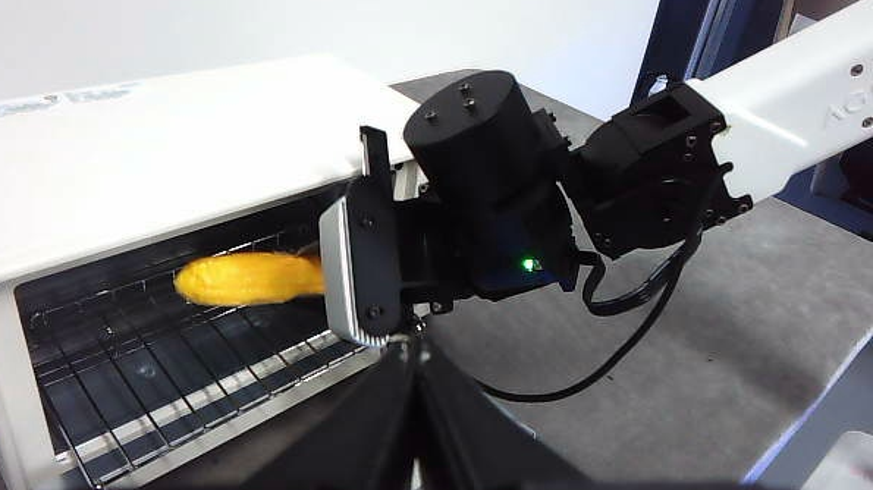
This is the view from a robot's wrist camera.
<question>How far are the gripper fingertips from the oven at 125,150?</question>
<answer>approx 356 mm</answer>
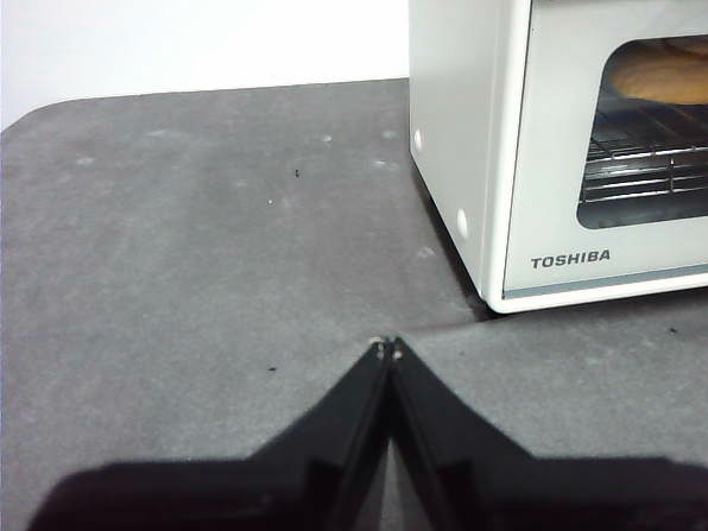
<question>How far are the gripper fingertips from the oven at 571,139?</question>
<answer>approx 146 mm</answer>
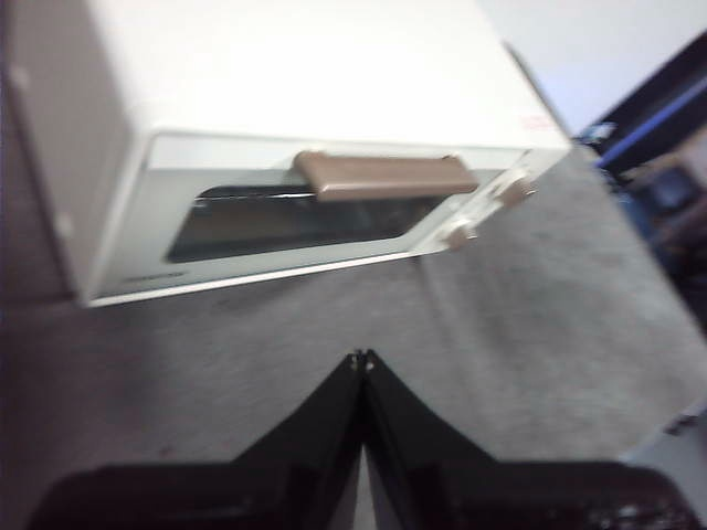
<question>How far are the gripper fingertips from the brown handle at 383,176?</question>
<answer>approx 174 mm</answer>
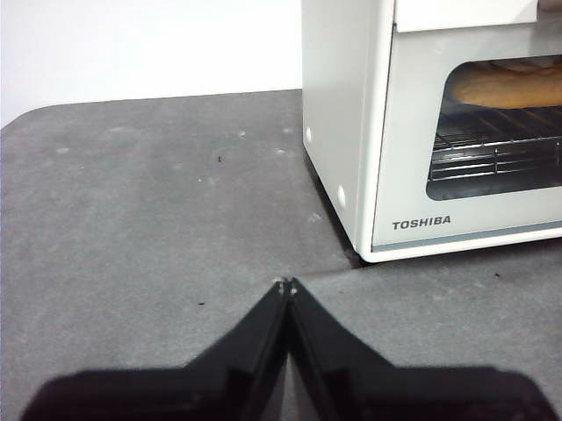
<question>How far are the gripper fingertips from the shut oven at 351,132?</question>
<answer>approx 157 mm</answer>
